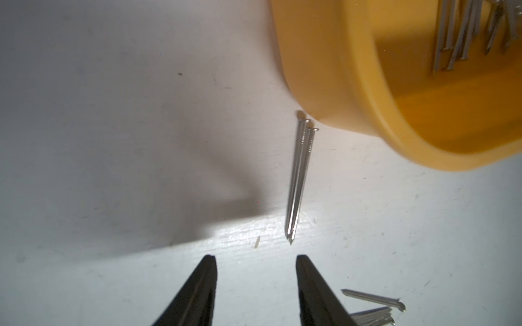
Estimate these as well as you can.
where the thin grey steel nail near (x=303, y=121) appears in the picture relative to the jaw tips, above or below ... above
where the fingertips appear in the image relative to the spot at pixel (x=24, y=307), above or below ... above
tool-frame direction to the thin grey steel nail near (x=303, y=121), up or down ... up
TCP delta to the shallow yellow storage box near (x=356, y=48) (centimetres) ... right: 2.1, up: 9.0, back: 1.6
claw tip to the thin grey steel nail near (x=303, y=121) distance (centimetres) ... 7.8
